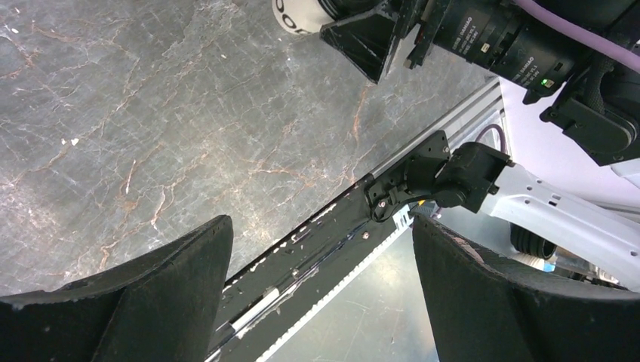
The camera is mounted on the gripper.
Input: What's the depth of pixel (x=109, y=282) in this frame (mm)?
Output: 77 mm
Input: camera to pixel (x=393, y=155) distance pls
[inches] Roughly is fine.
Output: 21 in
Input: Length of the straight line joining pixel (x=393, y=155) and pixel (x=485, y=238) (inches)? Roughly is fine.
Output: 14 in
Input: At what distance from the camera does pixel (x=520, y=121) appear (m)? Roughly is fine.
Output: 0.68 m
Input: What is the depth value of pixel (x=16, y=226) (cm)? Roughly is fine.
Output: 27 cm
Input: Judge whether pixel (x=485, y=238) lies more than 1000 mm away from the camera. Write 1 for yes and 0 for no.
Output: 0
